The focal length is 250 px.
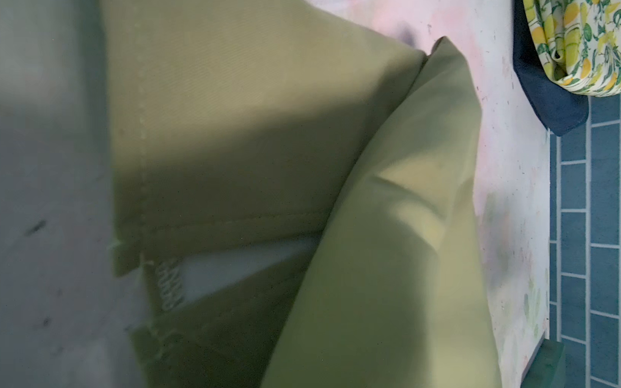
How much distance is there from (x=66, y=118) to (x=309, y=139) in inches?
2.79

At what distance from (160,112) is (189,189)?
0.021 meters

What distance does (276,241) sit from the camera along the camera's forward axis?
0.094 metres

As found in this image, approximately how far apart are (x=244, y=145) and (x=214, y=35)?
0.031 m

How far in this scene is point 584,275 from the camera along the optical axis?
54.1cm

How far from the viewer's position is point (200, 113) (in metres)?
0.073

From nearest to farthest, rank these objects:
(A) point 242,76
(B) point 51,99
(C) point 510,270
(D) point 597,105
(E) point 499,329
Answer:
(B) point 51,99, (A) point 242,76, (E) point 499,329, (C) point 510,270, (D) point 597,105

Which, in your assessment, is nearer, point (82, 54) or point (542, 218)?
point (82, 54)

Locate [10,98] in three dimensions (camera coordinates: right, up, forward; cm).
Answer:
(-6.8, 2.0, 5.5)

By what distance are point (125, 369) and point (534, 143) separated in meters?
0.549

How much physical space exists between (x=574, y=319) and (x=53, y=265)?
0.818 metres

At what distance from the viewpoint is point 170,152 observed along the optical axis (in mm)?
70

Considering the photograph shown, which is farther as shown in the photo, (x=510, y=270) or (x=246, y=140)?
(x=510, y=270)

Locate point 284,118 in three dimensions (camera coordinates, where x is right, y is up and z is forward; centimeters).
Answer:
(-0.9, 2.5, 9.1)

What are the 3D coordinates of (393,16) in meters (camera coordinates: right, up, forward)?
(0.049, 0.099, 0.156)

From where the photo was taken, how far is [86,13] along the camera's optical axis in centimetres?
6.3

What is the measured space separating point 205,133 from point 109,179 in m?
0.028

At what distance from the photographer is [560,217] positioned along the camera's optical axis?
1.854 feet

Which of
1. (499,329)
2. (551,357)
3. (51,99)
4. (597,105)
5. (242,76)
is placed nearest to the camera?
(51,99)

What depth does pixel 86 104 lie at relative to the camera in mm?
63

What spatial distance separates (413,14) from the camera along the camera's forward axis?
0.563 feet

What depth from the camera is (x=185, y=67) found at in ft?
0.230

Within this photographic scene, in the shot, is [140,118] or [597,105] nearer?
[140,118]
